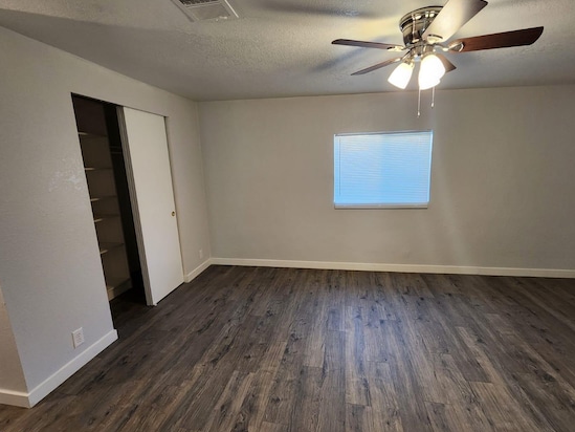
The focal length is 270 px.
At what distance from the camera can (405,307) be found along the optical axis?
114 inches

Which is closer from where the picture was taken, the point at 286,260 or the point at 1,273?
the point at 1,273

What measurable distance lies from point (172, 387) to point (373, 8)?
2.68 meters

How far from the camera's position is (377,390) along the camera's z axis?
1876 mm

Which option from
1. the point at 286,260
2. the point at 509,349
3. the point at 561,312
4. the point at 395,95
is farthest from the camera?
the point at 286,260

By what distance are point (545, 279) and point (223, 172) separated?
4358mm

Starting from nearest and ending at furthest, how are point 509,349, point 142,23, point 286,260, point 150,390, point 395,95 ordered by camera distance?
point 142,23 < point 150,390 < point 509,349 < point 395,95 < point 286,260

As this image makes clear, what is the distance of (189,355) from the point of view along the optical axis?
7.37 ft

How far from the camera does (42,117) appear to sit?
71.2 inches

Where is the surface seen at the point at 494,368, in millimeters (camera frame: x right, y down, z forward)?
(1511, 1110, 2050)

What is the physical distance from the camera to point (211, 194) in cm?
401

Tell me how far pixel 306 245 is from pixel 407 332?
5.83ft

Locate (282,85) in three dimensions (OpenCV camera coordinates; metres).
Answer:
(-0.06, -1.42, 2.94)

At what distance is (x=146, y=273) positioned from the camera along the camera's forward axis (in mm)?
2921

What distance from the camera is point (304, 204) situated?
3826 millimetres

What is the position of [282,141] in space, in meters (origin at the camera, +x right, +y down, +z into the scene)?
(-0.08, -1.01, 3.68)

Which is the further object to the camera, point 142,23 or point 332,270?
point 332,270

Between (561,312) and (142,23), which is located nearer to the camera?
(142,23)

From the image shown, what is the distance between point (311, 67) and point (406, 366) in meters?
2.53

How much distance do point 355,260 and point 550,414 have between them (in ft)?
7.67

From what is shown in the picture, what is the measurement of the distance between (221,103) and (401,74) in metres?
2.58

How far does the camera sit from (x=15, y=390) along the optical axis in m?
1.77

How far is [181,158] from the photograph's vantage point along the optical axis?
11.3 feet
